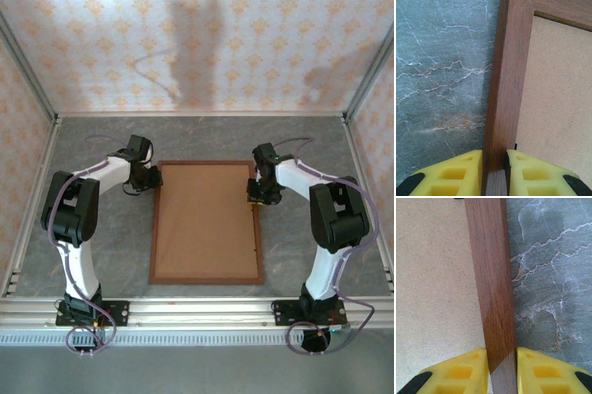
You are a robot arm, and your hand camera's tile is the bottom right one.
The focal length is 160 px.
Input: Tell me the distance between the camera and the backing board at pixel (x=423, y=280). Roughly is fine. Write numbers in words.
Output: Ninety-eight millimetres
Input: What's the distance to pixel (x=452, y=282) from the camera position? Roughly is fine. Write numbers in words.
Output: Ninety-five millimetres
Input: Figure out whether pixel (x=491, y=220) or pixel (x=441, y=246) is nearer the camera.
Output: Pixel (x=491, y=220)
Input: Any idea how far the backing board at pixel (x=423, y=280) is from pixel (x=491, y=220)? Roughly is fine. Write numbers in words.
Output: Fifty-six millimetres
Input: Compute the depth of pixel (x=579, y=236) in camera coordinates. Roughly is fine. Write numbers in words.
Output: Seventy-three millimetres
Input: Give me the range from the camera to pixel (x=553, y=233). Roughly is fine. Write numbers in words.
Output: Seventy-five millimetres
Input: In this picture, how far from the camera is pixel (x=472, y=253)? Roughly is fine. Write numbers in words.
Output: Seventy-three millimetres
